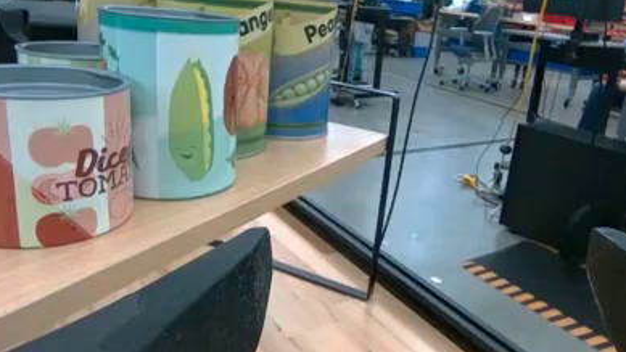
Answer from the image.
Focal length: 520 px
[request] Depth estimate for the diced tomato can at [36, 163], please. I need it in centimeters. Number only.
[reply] 19.7
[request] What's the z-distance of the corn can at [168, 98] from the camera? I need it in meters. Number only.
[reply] 0.244
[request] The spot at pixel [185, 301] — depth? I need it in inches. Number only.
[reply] 3.0
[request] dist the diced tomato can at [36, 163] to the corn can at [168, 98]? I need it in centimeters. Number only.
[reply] 6.4
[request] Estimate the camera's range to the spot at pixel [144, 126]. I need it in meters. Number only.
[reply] 0.245
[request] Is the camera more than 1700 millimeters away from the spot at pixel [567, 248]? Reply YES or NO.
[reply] YES.
